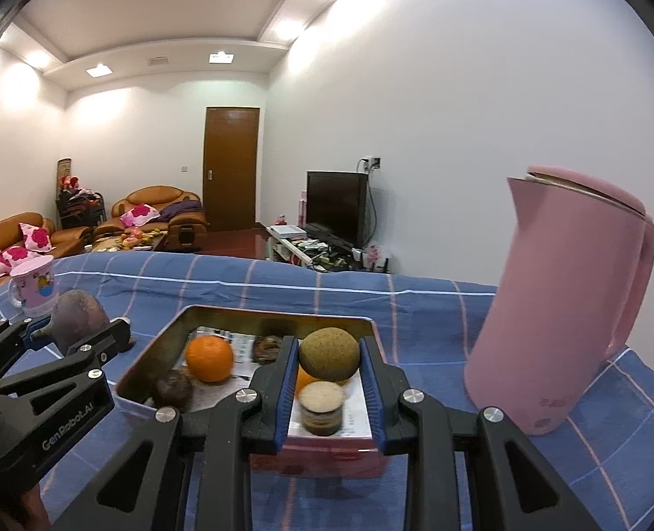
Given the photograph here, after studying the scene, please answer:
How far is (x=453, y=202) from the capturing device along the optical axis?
3.703 feet

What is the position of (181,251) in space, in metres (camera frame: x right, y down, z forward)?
(-1.811, -0.185, 3.022)

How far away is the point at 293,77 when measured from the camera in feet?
9.056

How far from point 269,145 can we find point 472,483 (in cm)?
426.0

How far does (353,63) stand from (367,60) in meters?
0.202

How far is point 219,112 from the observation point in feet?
11.888

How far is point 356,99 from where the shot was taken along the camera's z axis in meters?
1.707

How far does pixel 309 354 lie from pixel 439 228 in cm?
126.6

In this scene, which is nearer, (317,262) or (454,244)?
(454,244)

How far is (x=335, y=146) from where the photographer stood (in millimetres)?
2038

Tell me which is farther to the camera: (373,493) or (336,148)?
(336,148)

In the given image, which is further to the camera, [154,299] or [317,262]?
[317,262]

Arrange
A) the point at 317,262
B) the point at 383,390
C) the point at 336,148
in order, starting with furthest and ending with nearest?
1. the point at 336,148
2. the point at 317,262
3. the point at 383,390

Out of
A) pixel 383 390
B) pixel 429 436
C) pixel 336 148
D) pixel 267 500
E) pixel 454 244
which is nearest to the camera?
pixel 429 436

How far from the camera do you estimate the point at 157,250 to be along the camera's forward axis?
188.9 centimetres

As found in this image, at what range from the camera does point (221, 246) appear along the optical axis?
11.345 ft

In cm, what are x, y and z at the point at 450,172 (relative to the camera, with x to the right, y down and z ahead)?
(57.6, -43.9, 112.0)

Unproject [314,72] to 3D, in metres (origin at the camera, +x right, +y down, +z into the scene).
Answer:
(-0.124, -1.979, 2.255)

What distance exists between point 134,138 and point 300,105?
2.747 m

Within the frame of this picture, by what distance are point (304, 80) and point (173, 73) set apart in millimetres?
2539

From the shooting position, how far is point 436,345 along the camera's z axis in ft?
0.938

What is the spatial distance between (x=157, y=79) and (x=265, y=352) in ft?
16.073

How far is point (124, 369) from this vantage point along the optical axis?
0.211m
